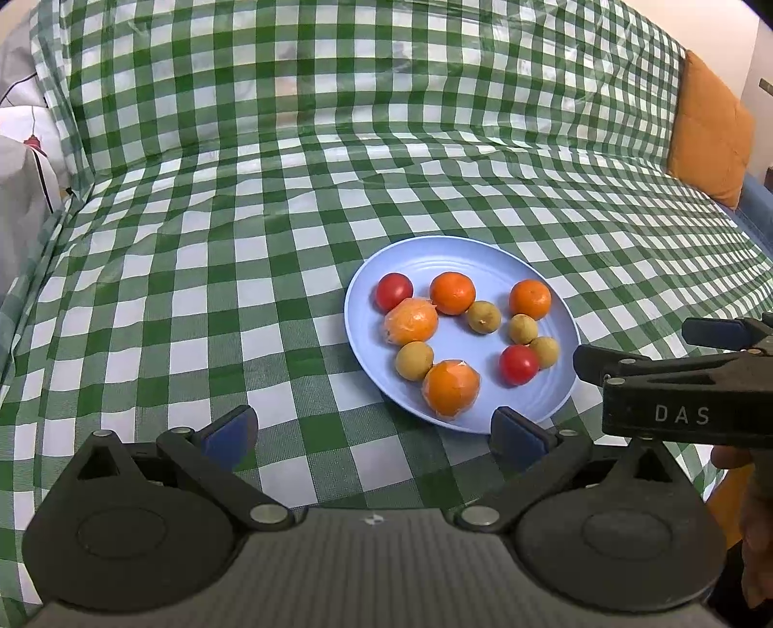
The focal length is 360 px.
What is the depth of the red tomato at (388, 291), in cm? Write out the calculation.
Physical size ~ 3.3 cm
Edges: (375, 301), (408, 279)
Apparent size = sqrt((408 - 375)**2 + (301 - 279)**2) = 40 px
Depth = focal length * physical size / apparent size = 360 * 3.3 / 40 = 29.7 cm
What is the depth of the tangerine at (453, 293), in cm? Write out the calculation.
Physical size ~ 3.7 cm
Edges: (440, 274), (465, 311)
Apparent size = sqrt((465 - 440)**2 + (311 - 274)**2) = 45 px
Depth = focal length * physical size / apparent size = 360 * 3.7 / 45 = 29.6 cm
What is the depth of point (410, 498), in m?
0.206
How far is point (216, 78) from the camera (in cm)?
40.1
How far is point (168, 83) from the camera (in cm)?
37.2
